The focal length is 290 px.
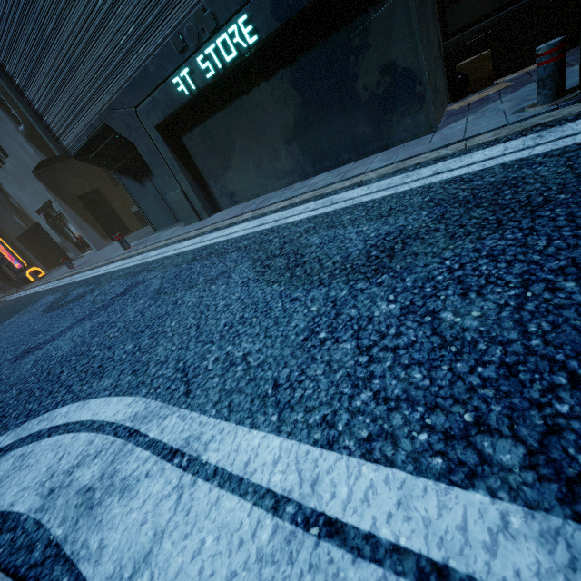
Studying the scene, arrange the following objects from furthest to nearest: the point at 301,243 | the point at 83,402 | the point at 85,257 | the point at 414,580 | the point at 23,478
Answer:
the point at 85,257 > the point at 301,243 > the point at 83,402 > the point at 23,478 > the point at 414,580

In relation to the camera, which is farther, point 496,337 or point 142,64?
point 142,64

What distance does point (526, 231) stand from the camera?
5.45 ft

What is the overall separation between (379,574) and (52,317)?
6.97 metres

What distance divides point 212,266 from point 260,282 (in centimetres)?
136

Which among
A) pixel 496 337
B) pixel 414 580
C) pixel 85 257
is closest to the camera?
pixel 414 580

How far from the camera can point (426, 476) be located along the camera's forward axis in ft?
3.00

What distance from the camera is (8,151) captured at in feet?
40.2

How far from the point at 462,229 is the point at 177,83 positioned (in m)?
5.86

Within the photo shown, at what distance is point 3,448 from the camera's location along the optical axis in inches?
88.3

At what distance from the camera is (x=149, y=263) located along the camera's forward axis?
5914 mm

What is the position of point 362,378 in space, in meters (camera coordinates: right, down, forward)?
(0.33, 0.40, 1.32)

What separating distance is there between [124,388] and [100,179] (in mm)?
16294

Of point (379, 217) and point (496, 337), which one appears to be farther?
point (379, 217)

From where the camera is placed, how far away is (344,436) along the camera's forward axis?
114 centimetres

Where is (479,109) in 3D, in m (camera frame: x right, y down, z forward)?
(2.81, -2.69, 4.31)

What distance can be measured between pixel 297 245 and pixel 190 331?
4.54 ft

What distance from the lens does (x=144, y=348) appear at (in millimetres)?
2625

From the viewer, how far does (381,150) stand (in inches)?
189

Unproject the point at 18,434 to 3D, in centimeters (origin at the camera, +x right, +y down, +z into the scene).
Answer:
(-217, 115, 232)

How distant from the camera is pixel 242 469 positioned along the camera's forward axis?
3.96ft

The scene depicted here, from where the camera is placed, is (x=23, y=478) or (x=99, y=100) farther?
(x=99, y=100)

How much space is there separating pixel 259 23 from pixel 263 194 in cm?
280
